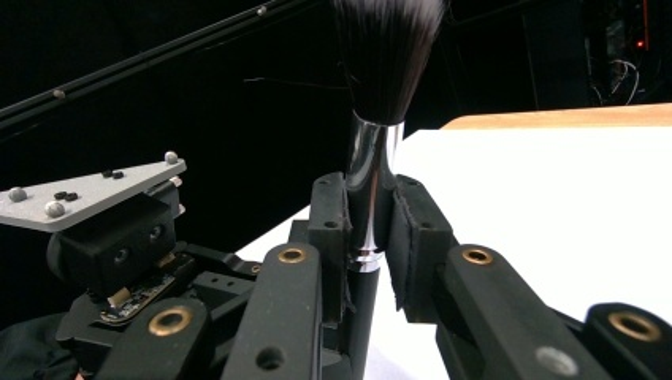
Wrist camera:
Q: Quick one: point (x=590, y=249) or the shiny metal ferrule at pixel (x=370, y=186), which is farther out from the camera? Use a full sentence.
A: Depth comparison of the shiny metal ferrule at pixel (x=370, y=186) and point (x=590, y=249): the farther is point (x=590, y=249).
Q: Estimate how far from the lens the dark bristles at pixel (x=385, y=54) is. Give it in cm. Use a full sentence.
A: In camera coordinates, the dark bristles at pixel (x=385, y=54) has a depth of 7.2 cm.
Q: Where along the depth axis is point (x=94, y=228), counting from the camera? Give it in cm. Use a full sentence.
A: From where the picture was taken, point (x=94, y=228) is about 14.3 cm away.
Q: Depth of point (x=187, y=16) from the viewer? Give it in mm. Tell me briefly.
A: The camera is separated from point (x=187, y=16) by 996 mm.
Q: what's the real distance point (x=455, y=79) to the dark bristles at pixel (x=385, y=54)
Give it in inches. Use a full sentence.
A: The vector from point (x=455, y=79) to the dark bristles at pixel (x=385, y=54) has a length of 58.7 in.
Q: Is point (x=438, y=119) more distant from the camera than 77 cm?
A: Yes
